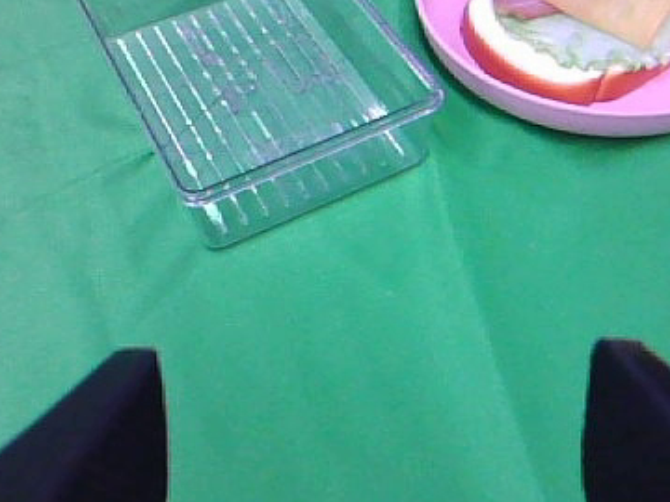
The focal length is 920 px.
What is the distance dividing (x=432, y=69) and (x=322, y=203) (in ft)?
0.368

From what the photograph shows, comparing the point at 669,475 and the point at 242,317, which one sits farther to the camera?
the point at 242,317

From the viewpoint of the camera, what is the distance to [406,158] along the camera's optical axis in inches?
17.99

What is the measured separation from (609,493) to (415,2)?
421mm

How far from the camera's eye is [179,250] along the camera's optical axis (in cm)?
44.3

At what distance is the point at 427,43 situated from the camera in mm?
515

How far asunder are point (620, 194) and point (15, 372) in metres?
0.292

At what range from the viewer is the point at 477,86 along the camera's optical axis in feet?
1.554

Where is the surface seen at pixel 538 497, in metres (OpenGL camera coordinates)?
(0.079, -0.095, -0.365)

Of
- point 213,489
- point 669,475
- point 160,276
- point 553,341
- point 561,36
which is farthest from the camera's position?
point 561,36

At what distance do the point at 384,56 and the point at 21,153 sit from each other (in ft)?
0.642

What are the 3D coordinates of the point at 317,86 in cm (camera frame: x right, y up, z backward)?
(-1.0, 9.1, -50.3)

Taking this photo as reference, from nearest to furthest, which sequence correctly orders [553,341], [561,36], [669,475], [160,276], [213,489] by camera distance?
[669,475] < [213,489] < [553,341] < [160,276] < [561,36]

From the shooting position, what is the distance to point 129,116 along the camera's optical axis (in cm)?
49.7

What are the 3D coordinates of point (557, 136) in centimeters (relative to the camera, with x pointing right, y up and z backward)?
(11.6, 6.0, -47.2)

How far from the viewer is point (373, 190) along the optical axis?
0.458 m

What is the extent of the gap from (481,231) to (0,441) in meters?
0.228

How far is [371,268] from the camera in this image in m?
0.431

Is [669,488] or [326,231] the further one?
[326,231]

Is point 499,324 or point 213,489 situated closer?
point 213,489

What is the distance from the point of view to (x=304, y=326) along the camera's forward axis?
41.5 centimetres

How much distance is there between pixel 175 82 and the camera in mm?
511

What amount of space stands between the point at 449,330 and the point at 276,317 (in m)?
0.078
